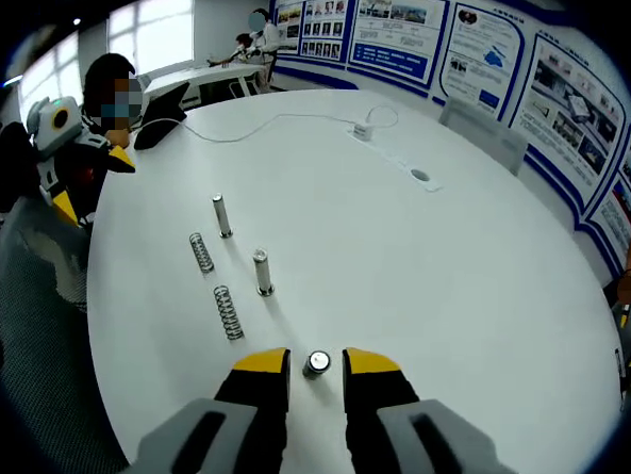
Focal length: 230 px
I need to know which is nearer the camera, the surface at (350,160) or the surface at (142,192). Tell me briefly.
Closer: the surface at (142,192)
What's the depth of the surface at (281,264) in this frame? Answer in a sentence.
It's 240 mm away.
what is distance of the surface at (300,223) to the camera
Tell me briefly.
Close to 284 mm.
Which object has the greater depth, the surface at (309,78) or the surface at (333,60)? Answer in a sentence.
The surface at (309,78) is more distant.
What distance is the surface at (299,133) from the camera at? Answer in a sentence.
The camera is 471 mm from the surface at (299,133).
